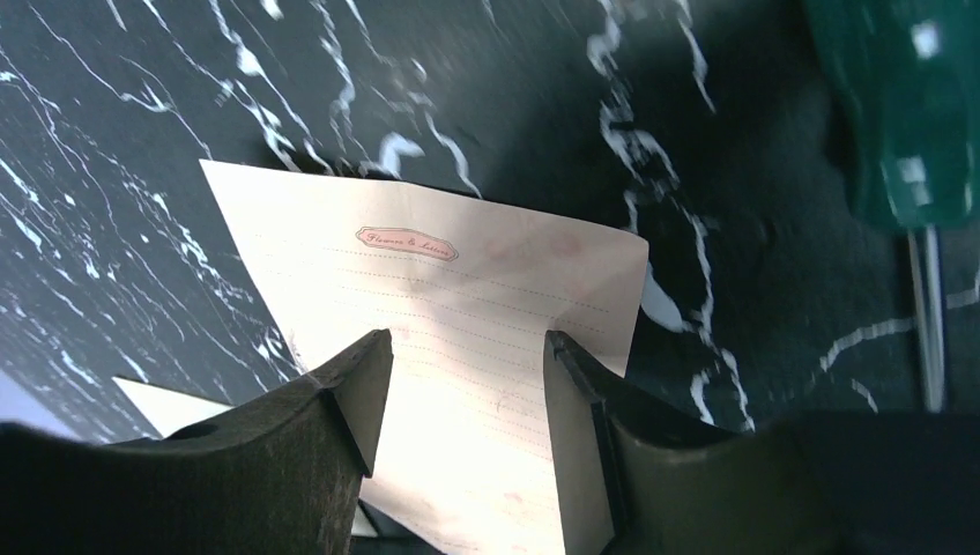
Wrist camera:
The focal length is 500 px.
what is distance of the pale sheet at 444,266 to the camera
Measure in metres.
~0.153 meters.

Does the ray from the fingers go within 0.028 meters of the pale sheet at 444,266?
Yes.

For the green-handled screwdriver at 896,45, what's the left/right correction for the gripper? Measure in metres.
Right by 0.061 meters.

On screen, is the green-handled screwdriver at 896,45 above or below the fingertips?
Above.

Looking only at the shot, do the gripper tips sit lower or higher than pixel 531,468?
Higher.

